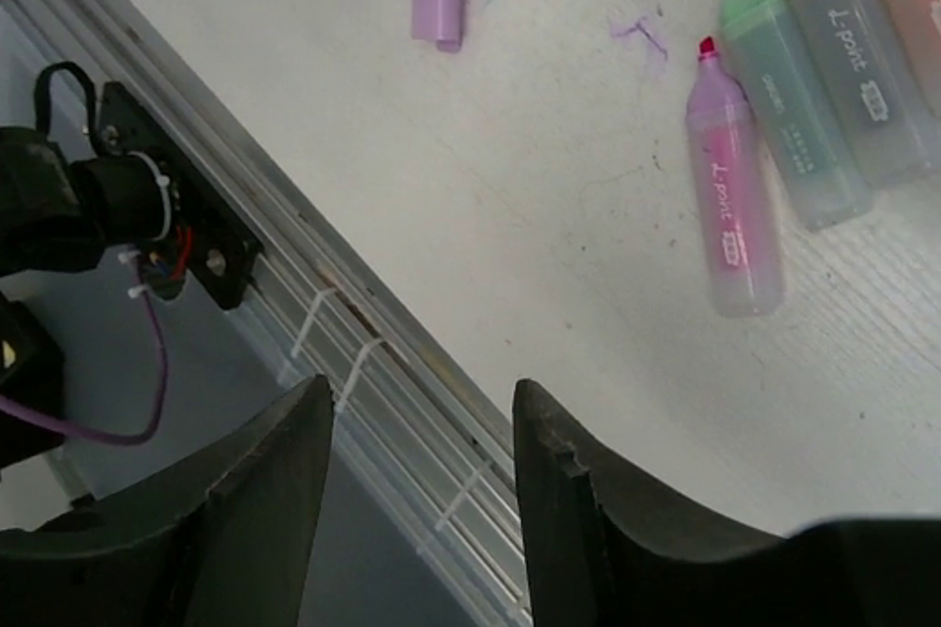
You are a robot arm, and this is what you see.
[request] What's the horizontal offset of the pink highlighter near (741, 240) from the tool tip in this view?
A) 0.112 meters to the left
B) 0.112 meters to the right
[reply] B) 0.112 meters to the right
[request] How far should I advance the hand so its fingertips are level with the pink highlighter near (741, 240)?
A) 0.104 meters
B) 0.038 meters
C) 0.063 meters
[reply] A) 0.104 meters
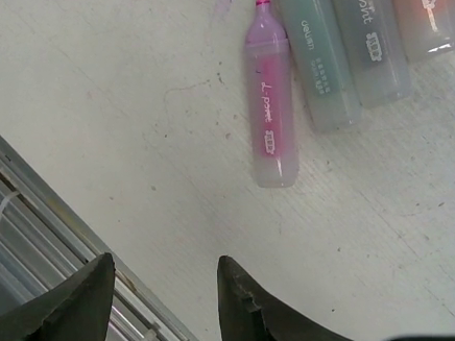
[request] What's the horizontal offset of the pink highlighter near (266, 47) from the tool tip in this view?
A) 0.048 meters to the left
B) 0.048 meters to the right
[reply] B) 0.048 meters to the right
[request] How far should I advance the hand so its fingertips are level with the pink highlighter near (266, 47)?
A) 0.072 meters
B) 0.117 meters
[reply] B) 0.117 meters
